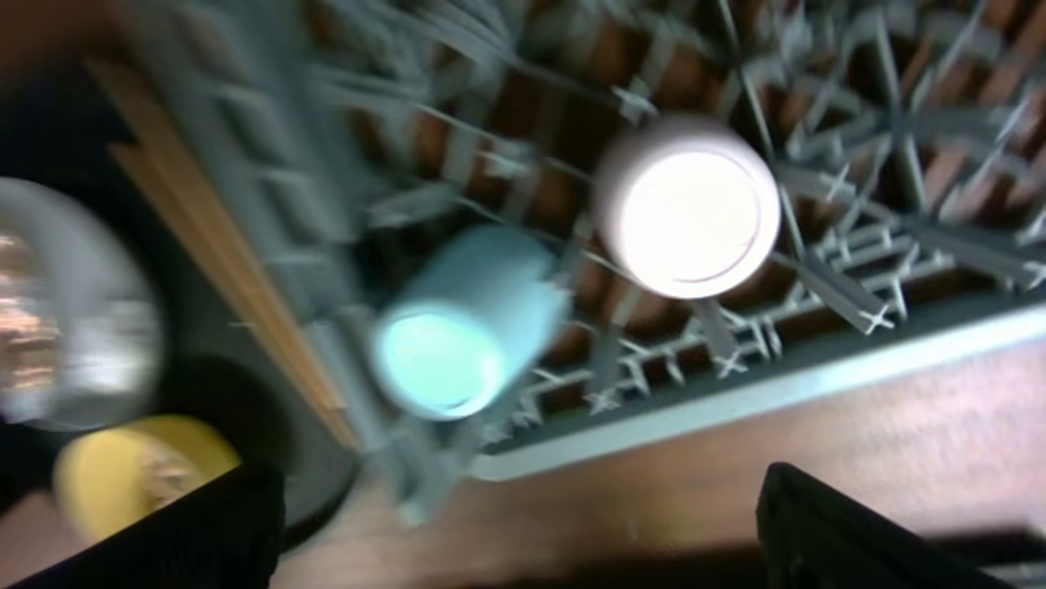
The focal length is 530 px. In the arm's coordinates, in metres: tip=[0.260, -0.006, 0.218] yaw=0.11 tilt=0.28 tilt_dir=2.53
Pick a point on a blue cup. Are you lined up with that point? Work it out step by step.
Blue cup: pixel (469, 321)
Going straight down, the gripper lands at: (602, 265)
Error right in the picture ≈ -0.045 m
Error up in the picture ≈ -0.004 m
Picture right, in the arm's axes = (cos(yaw), sin(yaw)) = (cos(0.11), sin(0.11)) = (0.994, 0.110)
Picture up, in the arm's axes = (-sin(yaw), cos(yaw)) = (-0.110, 0.994)
Move = error right × picture right + error up × picture up = -0.045 × (0.994, 0.110) + (-0.004) × (-0.110, 0.994) = (-0.044, -0.009) m
Target = tip + move = (0.260, -0.006) + (-0.044, -0.009) = (0.216, -0.015) m
Distance to move = √((-0.044)² + (-0.009)²) = 0.045 m
Lined up (within 0.02 m)? 0.045 ≥ 0.02, so no
